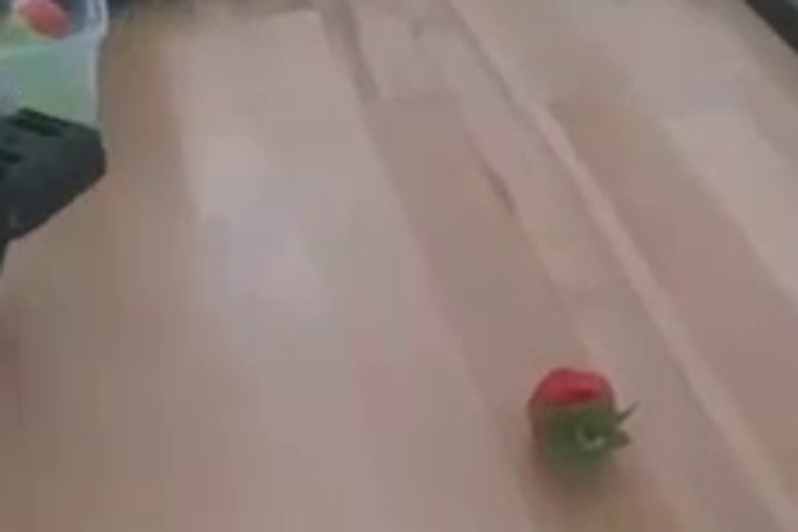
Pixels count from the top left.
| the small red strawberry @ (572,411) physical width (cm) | 3.4 |
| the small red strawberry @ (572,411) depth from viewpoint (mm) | 412 |
